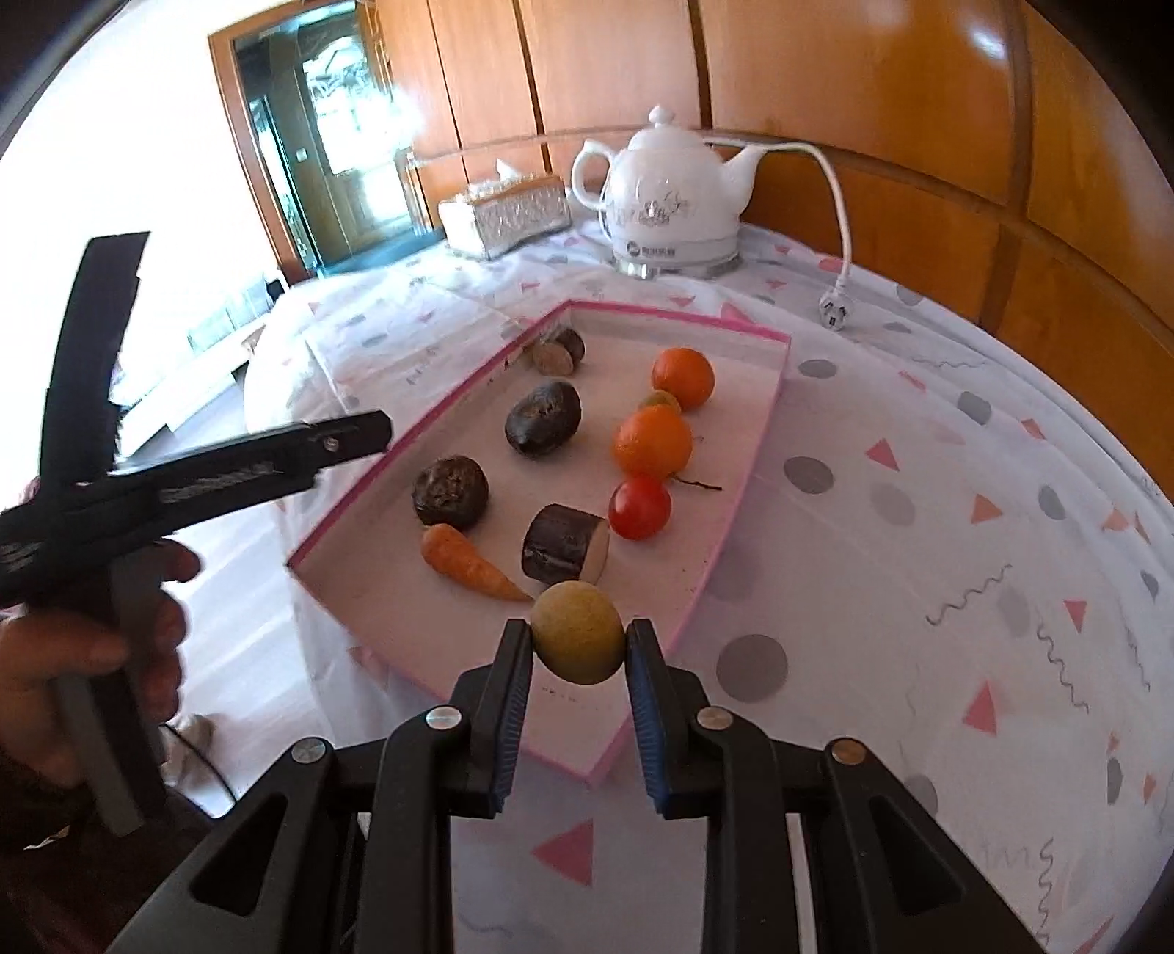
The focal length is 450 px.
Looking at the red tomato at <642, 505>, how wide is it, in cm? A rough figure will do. about 3 centimetres
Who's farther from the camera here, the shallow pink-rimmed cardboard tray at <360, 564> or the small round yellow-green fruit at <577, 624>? the shallow pink-rimmed cardboard tray
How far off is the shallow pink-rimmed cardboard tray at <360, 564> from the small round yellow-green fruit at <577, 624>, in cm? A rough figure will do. about 17 centimetres
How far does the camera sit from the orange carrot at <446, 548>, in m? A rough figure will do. about 0.21 metres
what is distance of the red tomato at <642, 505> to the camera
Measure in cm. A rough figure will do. about 20 centimetres
